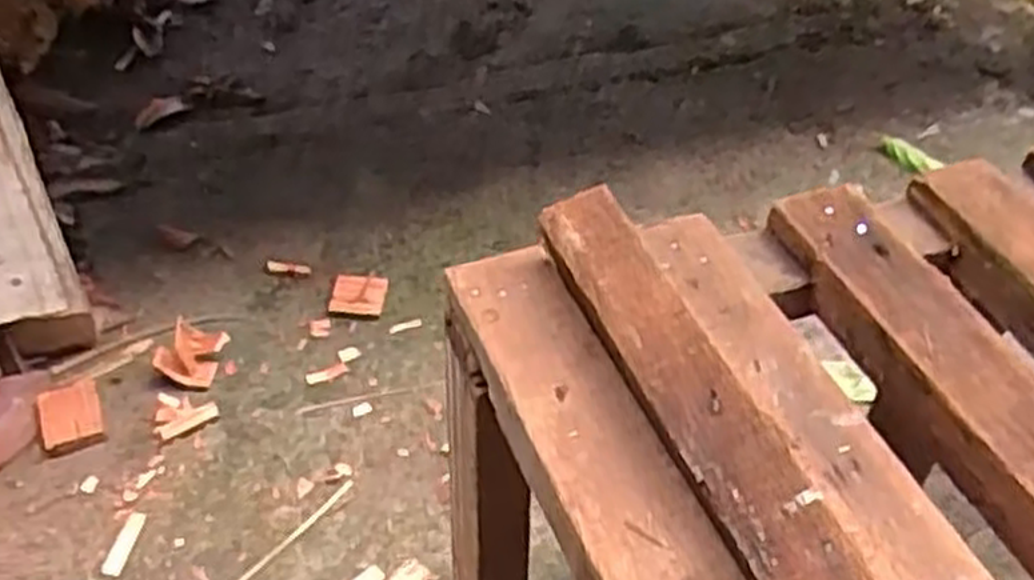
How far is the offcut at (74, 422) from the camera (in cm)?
100.6
